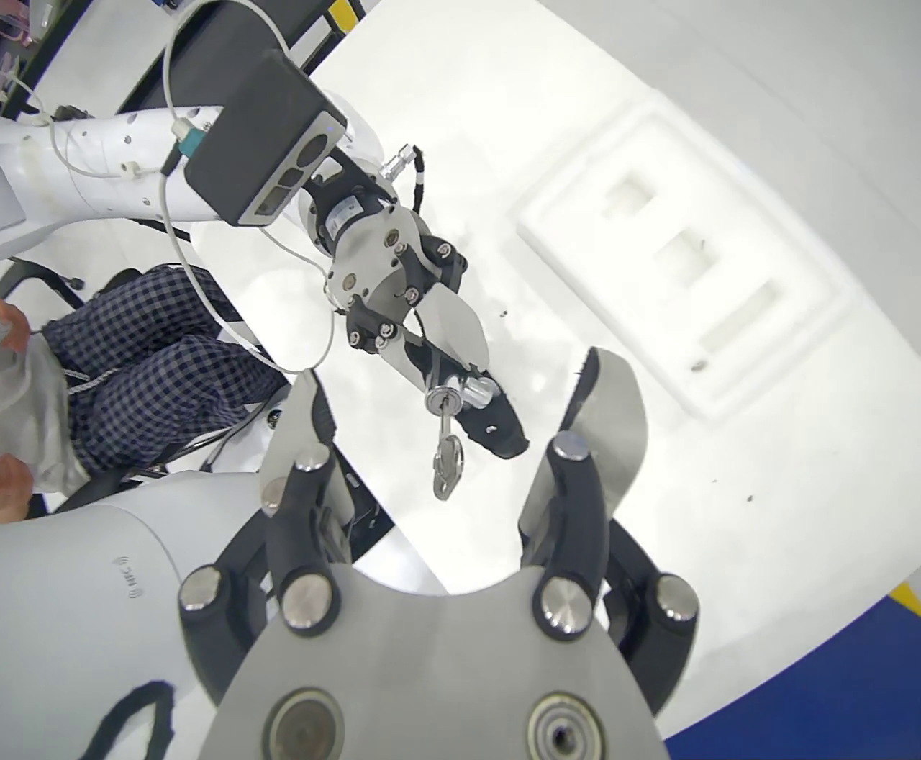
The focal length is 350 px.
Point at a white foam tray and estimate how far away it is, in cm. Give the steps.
Position in the image: (695, 265)
Opposite edges: (583, 146), (791, 364)
Apparent size = sqrt((791 - 583)^2 + (364 - 146)^2) = 301 px
Actual size ≈ 31.6 cm
Depth = focal length * actual size / apparent size = 350 * 31.6 / 301 = 36.7 cm
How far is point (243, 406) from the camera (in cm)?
69.1
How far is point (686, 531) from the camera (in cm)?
37.8
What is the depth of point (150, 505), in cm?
34.5
